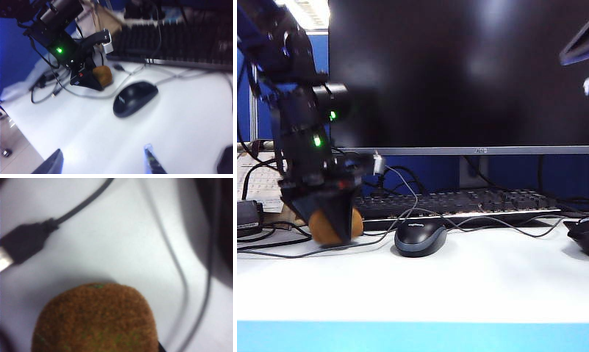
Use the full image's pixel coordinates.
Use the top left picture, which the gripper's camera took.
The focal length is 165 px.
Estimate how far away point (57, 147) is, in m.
0.36
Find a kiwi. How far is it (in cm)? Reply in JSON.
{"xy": [102, 74], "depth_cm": 41.1}
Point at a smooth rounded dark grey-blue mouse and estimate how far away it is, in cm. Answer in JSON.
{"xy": [135, 99], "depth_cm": 33.9}
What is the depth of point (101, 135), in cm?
34.6
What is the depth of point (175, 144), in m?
0.28
